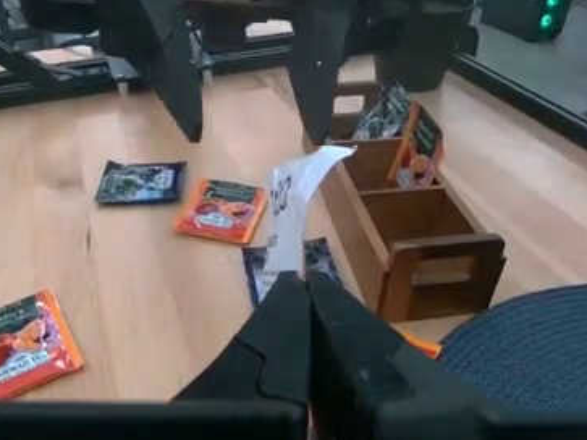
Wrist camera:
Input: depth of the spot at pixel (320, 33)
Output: 219 millimeters
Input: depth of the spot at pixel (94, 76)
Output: 627 millimeters
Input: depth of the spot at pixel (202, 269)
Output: 389 millimeters
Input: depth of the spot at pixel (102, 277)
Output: 376 millimeters
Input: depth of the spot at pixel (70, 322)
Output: 340 millimeters
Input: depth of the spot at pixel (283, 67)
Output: 715 millimeters
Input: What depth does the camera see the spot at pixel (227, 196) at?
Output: 456 millimeters
